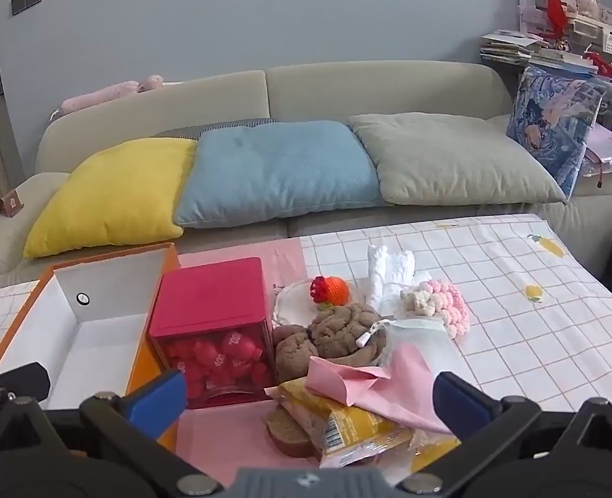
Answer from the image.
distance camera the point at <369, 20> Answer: Approx. 1382 millimeters.
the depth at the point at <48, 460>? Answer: Approx. 50 millimeters.
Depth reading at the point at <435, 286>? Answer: Approx. 467 millimeters.
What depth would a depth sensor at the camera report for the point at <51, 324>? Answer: Approx. 473 millimeters.
